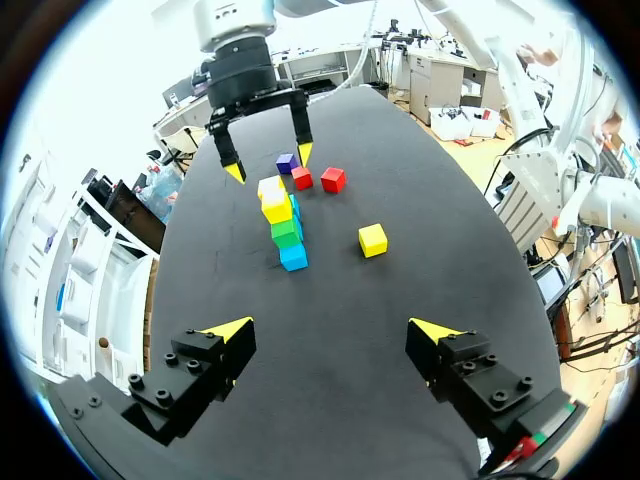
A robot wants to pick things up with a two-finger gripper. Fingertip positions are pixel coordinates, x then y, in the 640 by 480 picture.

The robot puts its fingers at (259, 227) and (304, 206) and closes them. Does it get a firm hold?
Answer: Yes

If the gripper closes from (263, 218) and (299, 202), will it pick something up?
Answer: Yes

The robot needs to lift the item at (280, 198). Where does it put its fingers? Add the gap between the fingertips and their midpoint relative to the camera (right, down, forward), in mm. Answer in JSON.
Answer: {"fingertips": [[263, 223], [300, 210]], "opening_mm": 54, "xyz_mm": [-64, -38, 275]}

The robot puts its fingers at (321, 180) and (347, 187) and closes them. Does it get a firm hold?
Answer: Yes

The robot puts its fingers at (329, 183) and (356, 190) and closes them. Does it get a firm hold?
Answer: No

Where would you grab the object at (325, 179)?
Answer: [[319, 198], [352, 173]]

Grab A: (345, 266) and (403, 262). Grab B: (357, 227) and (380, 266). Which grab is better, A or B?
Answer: B

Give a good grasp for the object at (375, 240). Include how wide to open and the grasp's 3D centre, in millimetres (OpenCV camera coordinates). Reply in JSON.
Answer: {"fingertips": [[354, 249], [390, 239]], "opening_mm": 53, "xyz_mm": [60, 0, 292]}

